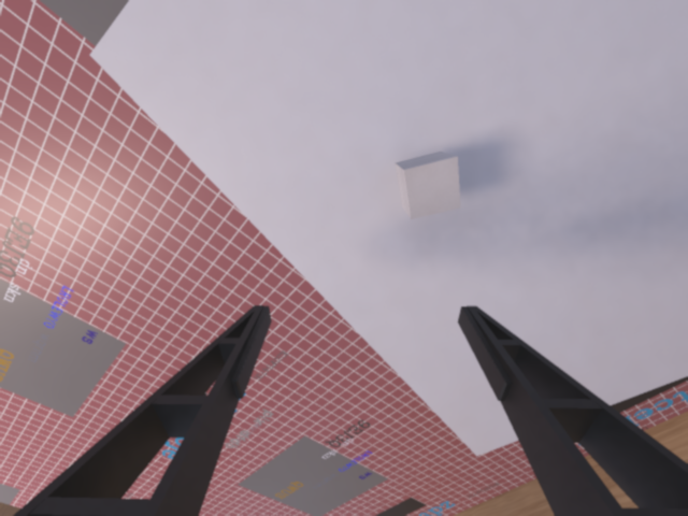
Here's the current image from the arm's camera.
[request] So how far is pixel (10,391) from pixel (86,353) (inches)? Roughly is fine.
[reply] Approx. 3 inches.
[request] distance from camera to pixel (267,438) (inches)? Roughly is fine.
[reply] Approx. 10 inches.
[request] Is pixel (10,391) at a shallower depth than pixel (297,137)?
[reply] No.
